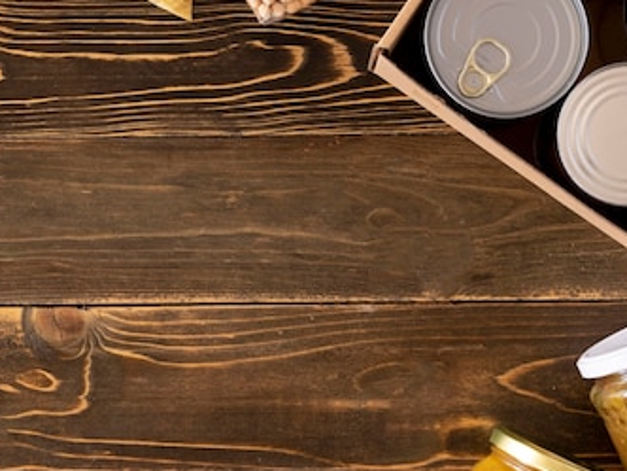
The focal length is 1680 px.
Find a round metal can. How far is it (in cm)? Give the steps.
Position in the image: (507, 36)
Endpoints: (427, 61), (584, 10)
Span in the image = √((584 - 427)² + (61 - 10)²) = 165 px
Actual span ≈ 8.6 cm
Depth = focal length · actual span / span in the image = 1680 · 8.6 / 165 = 87.6 cm
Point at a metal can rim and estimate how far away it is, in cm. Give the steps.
Position in the image: (565, 2)
Endpoints: (423, 50), (588, 19)
Span in the image = √((588 - 423)² + (50 - 19)²) = 168 px
Actual span ≈ 8.7 cm
Depth = focal length · actual span / span in the image = 1680 · 8.7 / 168 = 87.0 cm
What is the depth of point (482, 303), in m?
0.94
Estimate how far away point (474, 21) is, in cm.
87.5
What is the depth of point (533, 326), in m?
0.94
